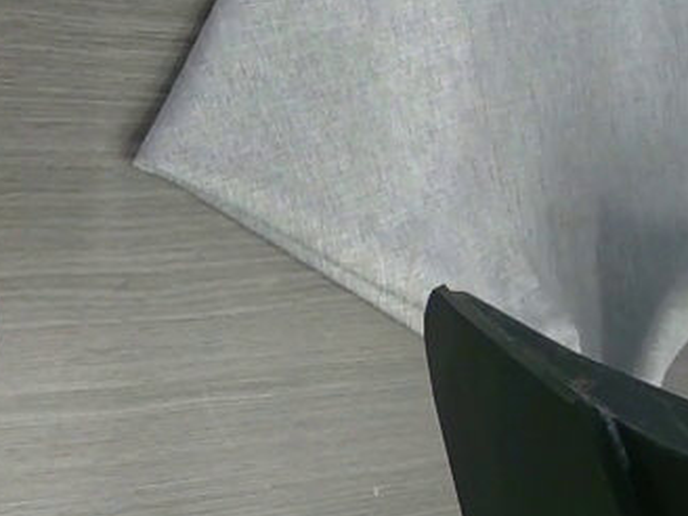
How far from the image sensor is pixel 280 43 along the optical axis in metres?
0.336

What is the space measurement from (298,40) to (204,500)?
7.76 inches

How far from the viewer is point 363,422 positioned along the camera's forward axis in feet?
1.260

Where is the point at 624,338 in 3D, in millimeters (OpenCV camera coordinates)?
(143, 41, 455)

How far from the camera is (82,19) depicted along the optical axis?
301mm

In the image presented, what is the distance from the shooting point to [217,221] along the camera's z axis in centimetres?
33.8

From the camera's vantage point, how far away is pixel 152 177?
322 millimetres

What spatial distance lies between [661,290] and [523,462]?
385 mm

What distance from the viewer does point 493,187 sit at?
403mm

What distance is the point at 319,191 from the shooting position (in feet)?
1.153

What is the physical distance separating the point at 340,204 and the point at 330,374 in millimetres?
76

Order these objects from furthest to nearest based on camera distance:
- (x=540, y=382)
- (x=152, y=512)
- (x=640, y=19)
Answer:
(x=640, y=19) → (x=152, y=512) → (x=540, y=382)

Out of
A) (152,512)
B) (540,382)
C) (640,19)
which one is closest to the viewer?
(540,382)

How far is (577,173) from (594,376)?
341mm

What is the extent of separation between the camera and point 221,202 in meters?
0.325

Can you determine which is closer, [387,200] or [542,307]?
[387,200]

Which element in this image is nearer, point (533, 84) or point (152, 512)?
point (152, 512)

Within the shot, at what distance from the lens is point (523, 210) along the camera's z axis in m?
0.414

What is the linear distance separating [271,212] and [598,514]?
25.9 centimetres

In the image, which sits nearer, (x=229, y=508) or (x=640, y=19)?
(x=229, y=508)

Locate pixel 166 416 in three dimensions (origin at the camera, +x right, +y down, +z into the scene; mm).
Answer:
(-73, 65, 336)

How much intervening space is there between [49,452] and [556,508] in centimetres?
25.8

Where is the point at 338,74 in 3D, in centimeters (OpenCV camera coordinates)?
(-0.3, -8.0, 35.5)
